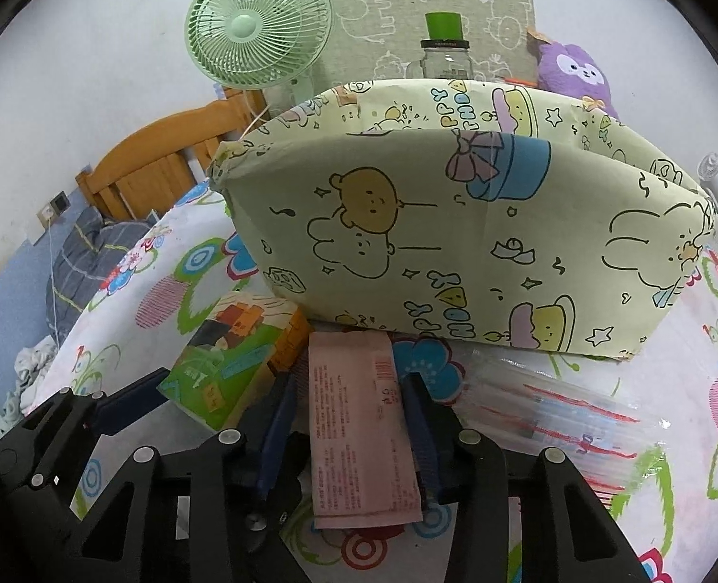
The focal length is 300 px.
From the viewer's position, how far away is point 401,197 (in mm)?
83

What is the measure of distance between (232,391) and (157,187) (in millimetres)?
910

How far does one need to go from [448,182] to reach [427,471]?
0.081m

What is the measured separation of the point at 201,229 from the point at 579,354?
32.9 cm

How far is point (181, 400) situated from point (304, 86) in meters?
0.478

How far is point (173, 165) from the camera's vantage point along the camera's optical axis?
0.653 meters

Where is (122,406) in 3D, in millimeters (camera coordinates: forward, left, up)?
(100, 113, -54)

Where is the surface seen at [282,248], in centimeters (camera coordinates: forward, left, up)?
(11.0, 2.9, 1.7)

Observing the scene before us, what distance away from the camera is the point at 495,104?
0.159m

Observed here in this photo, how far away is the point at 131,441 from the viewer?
0.388 feet

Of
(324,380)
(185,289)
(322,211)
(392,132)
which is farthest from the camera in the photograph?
(185,289)

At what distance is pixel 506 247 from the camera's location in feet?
0.282

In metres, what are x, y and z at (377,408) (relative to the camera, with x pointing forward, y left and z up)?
(0.109, -0.007, -0.045)

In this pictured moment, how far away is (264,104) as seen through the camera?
0.520m

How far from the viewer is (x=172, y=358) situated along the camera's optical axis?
0.518ft

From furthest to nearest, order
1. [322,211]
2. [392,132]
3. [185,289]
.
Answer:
[185,289]
[322,211]
[392,132]

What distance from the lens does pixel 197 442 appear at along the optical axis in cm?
11.7

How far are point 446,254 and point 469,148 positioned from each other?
38 millimetres

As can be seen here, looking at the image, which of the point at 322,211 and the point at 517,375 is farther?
the point at 517,375

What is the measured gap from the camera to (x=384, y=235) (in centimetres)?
9.5

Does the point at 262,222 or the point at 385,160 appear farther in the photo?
the point at 262,222

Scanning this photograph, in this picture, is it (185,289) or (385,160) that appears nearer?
(385,160)

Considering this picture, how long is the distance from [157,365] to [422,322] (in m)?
0.166
